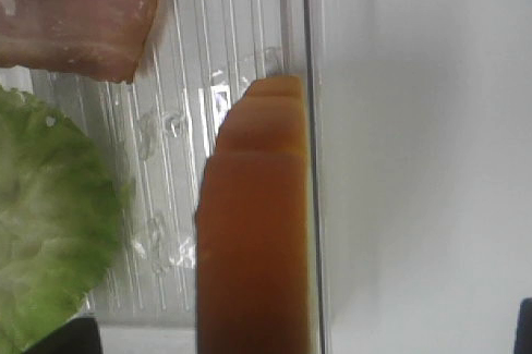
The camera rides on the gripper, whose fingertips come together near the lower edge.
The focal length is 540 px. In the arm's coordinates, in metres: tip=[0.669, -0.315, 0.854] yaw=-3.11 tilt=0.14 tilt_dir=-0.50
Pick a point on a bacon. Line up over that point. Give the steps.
Bacon: at (55, 17)
Where the gripper would land: (299, 346)
Error right in the image: about -0.106 m
Error up in the image: about 0.072 m
Image right, in the arm's axes = (cos(yaw), sin(yaw)) = (cos(-3.11), sin(-3.11)) = (-1.000, -0.032)
Image up, in the arm's axes = (-sin(yaw), cos(yaw)) = (0.032, -1.000)
Move = error right * image right + error up * image up = -0.106 * (-1.000, -0.032) + 0.072 * (0.032, -1.000) = (0.108, -0.069) m
Goal = tip + move = (0.669, -0.315) + (0.108, -0.069) = (0.777, -0.384) m
Length of the move = sqrt(0.108^2 + (-0.069)^2) = 0.128 m
Lined up already (within 0.02 m)? 0.128 >= 0.02, so no
